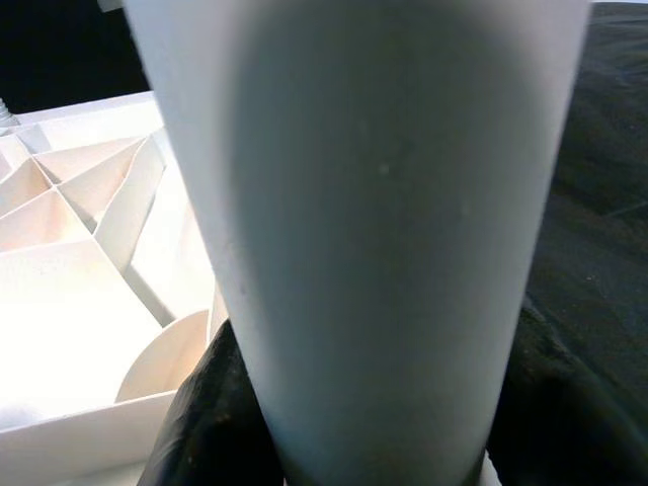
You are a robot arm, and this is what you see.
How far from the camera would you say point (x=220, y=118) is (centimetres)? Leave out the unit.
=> 4.6
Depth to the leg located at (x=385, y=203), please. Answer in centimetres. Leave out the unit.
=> 4.6
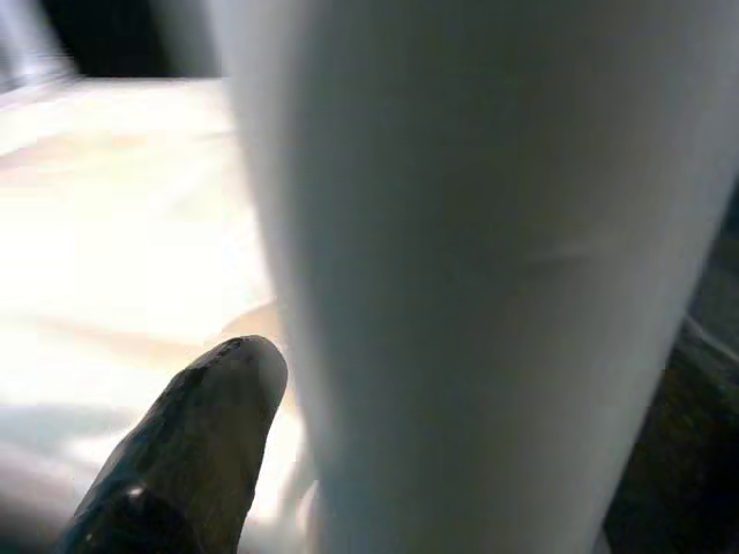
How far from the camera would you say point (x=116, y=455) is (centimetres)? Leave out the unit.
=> 7.7
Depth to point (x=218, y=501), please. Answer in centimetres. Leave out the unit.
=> 7.1
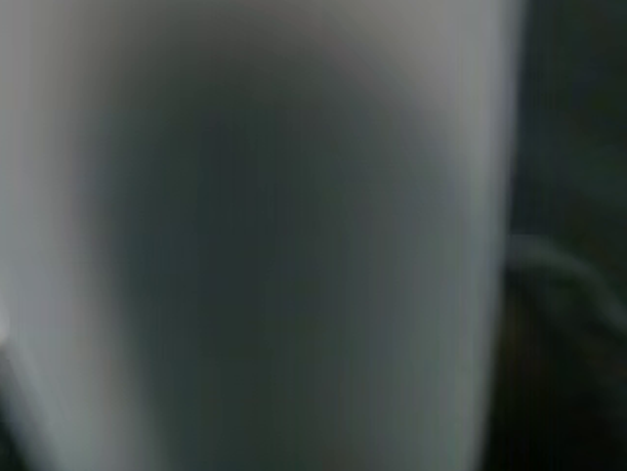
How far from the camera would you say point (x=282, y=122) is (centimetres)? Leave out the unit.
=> 4.9
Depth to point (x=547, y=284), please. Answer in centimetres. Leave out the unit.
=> 6.9
